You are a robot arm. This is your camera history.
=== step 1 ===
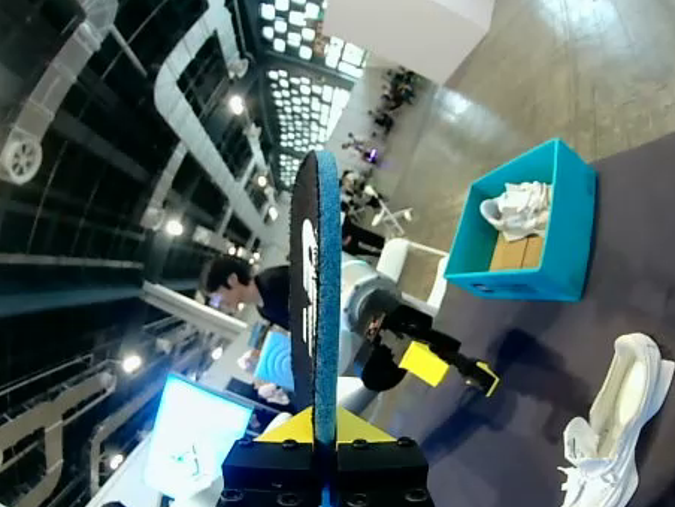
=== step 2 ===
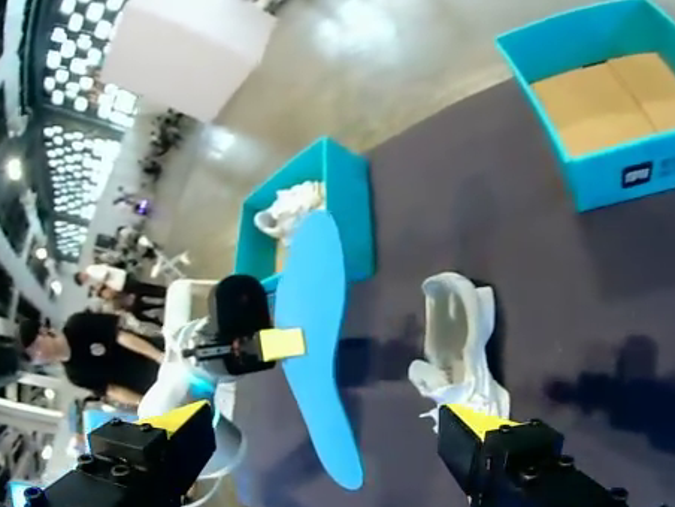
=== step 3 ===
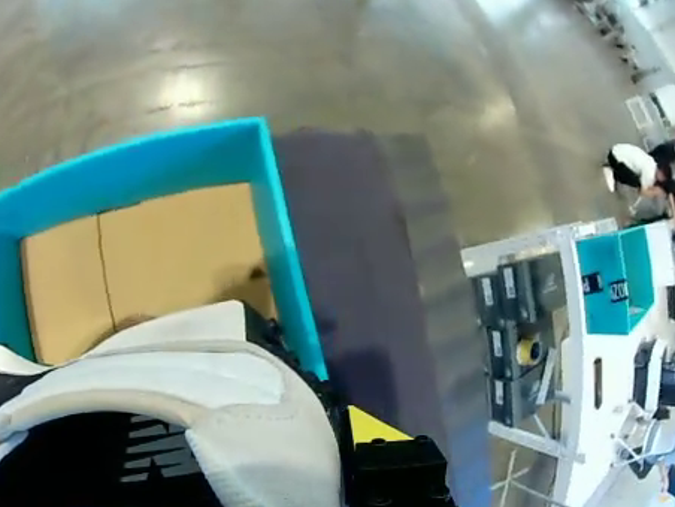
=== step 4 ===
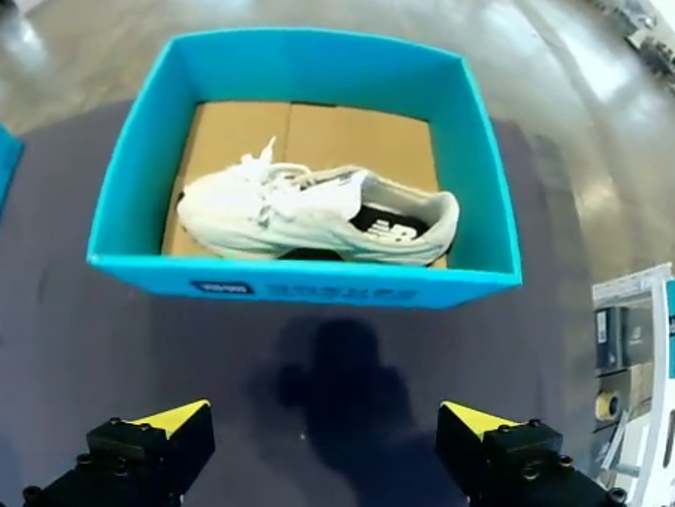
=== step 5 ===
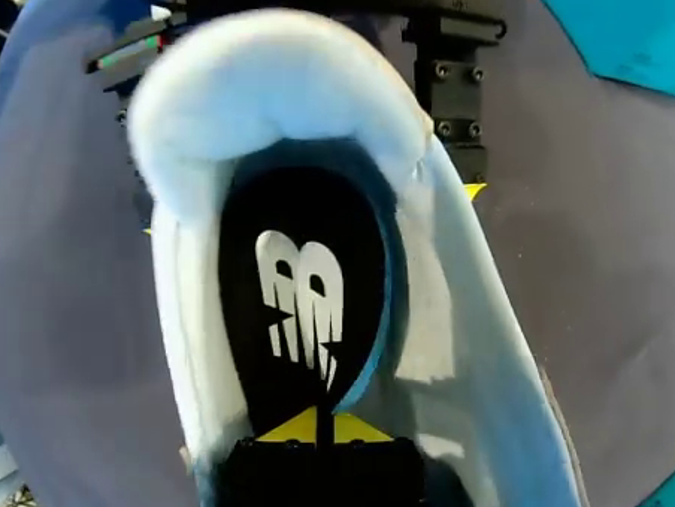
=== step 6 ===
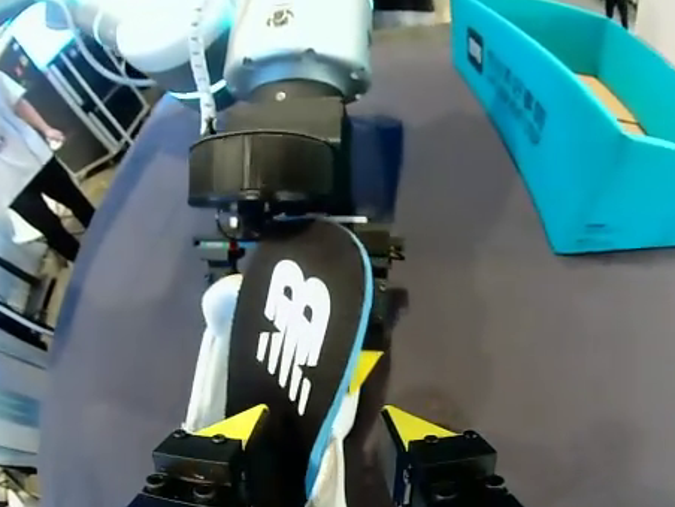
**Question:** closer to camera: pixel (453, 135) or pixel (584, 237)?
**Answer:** pixel (584, 237)

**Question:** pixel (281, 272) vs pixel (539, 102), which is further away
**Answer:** pixel (539, 102)

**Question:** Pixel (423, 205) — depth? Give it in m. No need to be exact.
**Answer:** 0.3

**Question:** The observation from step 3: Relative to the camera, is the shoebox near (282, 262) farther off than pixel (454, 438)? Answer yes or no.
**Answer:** no

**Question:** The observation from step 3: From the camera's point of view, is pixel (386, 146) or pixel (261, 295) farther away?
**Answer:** pixel (386, 146)

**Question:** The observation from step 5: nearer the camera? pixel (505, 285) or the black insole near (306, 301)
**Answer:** black insole near (306, 301)

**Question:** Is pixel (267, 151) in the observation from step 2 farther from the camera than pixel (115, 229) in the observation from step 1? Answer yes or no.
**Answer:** no

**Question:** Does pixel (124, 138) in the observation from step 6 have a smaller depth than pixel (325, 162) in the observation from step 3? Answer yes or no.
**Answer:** no

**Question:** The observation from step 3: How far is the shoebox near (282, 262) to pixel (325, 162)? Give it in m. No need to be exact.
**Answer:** 0.2

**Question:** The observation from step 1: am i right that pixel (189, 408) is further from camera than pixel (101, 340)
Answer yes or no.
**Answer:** no

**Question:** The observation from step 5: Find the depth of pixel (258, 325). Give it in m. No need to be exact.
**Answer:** 0.1

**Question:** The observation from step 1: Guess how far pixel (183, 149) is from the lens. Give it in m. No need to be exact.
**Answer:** 6.0

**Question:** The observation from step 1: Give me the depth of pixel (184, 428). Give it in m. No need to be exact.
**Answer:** 1.8

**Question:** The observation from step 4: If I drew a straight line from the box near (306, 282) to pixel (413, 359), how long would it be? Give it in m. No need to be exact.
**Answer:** 0.2

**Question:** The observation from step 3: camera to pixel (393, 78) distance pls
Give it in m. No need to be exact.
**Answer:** 1.6

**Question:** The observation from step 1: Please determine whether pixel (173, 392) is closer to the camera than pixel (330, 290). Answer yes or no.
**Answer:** no

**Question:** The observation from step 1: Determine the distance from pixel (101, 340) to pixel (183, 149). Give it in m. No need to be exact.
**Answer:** 4.4

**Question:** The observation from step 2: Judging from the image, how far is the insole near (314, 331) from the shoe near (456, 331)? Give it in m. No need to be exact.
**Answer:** 0.3

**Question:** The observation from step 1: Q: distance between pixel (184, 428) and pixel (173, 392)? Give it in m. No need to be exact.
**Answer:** 0.3

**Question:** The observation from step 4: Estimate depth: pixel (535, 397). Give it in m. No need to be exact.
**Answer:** 0.4

